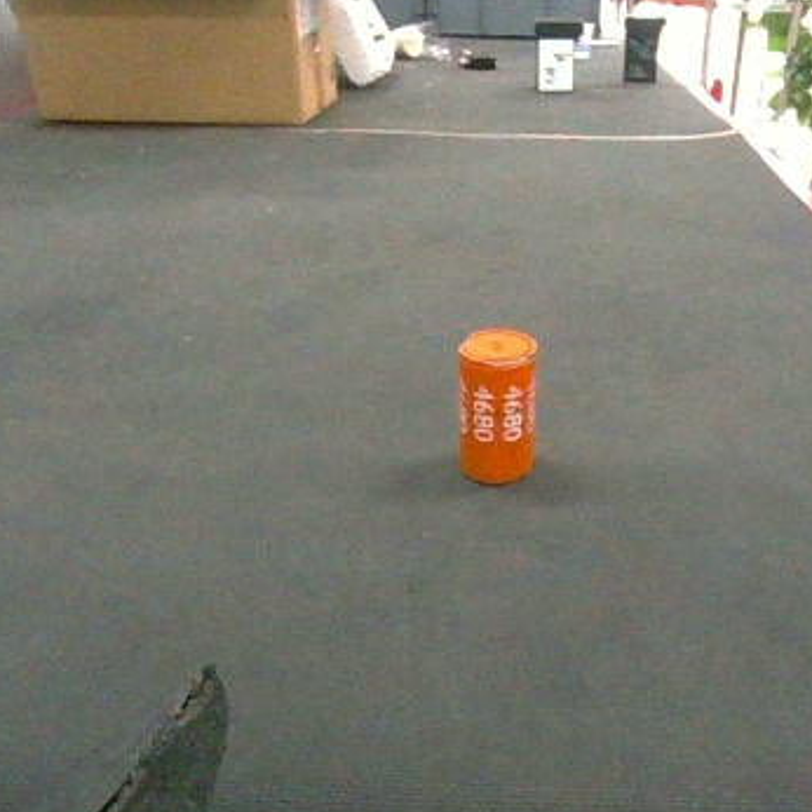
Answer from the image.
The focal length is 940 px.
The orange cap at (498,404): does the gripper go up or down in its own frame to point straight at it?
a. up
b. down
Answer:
b. down
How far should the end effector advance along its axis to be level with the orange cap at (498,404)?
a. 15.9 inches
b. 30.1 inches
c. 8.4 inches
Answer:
a. 15.9 inches
